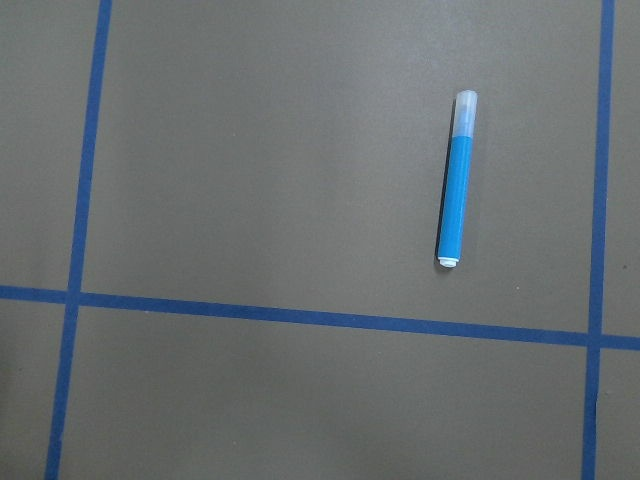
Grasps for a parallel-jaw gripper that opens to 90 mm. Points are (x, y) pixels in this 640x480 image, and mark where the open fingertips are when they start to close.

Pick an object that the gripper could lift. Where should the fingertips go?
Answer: [[431, 176], [479, 183]]

